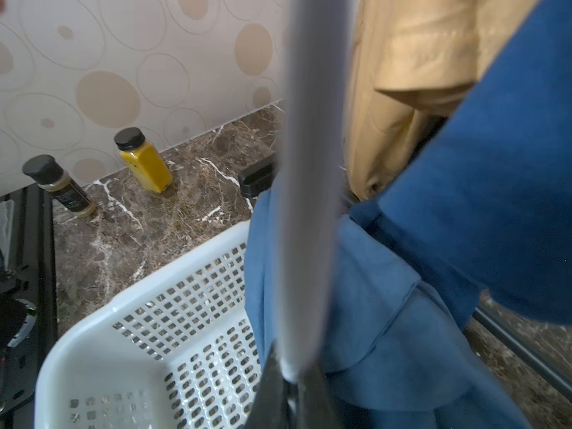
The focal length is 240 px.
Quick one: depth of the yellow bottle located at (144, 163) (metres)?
Roughly 0.405 metres.
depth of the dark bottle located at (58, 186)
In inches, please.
That's 14.9 inches.
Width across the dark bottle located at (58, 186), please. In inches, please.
Around 1.6 inches, I'd say.
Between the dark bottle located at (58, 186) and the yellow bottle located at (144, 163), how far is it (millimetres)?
It's about 129 millimetres.
